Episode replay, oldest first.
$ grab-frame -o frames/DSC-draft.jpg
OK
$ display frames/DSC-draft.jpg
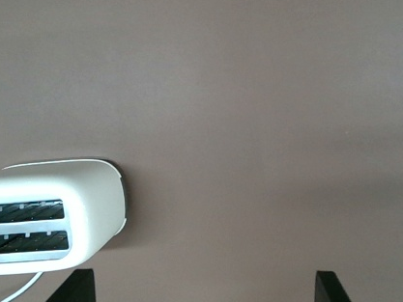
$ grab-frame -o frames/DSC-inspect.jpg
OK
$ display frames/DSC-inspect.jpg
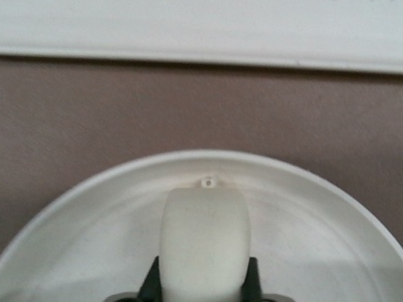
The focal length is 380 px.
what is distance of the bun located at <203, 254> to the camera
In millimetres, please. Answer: 133 millimeters
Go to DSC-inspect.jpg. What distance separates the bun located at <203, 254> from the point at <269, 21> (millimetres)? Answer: 109 millimeters
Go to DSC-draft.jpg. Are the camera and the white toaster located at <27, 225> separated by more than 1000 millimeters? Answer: No
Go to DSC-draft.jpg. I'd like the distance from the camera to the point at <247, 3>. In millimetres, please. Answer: 601 millimeters
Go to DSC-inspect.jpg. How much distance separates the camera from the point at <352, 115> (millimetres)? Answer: 173 millimeters
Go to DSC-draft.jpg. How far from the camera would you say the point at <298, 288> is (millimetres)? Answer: 637 millimeters
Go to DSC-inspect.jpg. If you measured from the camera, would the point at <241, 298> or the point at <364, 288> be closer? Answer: The point at <241, 298>
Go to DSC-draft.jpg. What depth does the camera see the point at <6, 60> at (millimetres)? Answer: 651 millimeters
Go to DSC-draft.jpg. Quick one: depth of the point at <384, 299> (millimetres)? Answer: 624 millimeters
